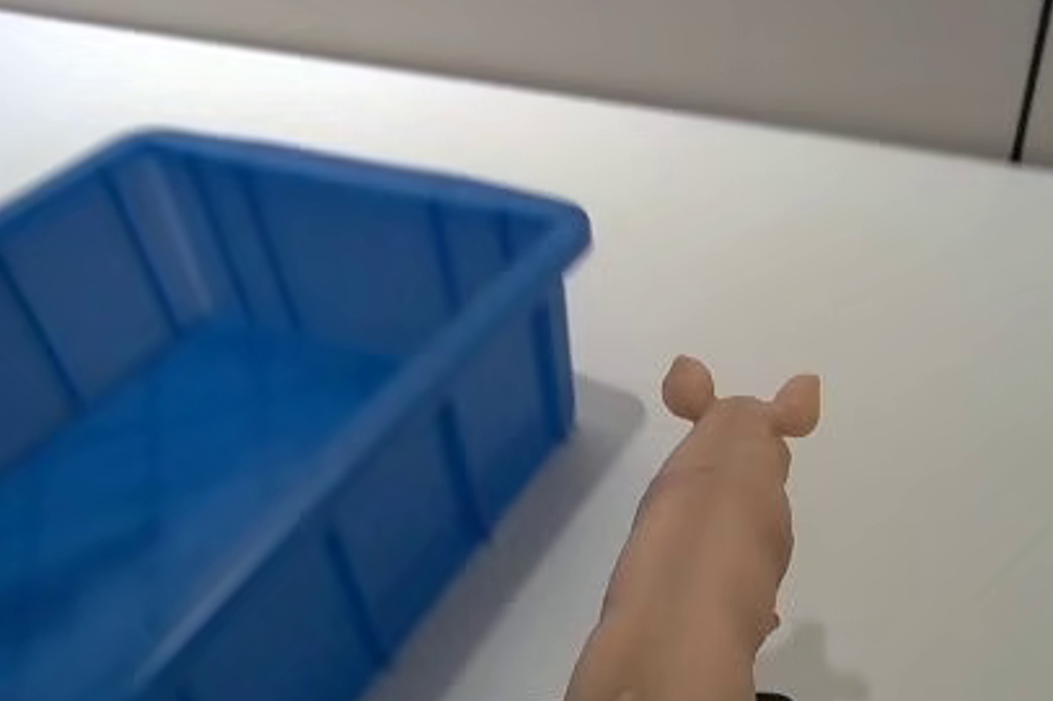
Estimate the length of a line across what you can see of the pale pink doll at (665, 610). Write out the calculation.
Physical size ≈ 2.8 cm
Endpoints: (603, 598), (773, 632)
Size in the image = √((773 − 603)² + (632 − 598)²) = 173 px
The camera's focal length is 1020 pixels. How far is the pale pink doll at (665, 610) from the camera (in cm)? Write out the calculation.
Distance from the camera = focal length × physical size / size in the image = 1020 × 2.8 / 173 = 16.5 cm
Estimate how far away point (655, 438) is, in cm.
32.2
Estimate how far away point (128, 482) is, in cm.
31.7
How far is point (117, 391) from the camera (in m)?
0.348
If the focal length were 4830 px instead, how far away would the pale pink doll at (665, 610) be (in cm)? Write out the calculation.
Distance from the camera = focal length × physical size / size in the image = 4830 × 2.8 / 173 = 78.2 cm
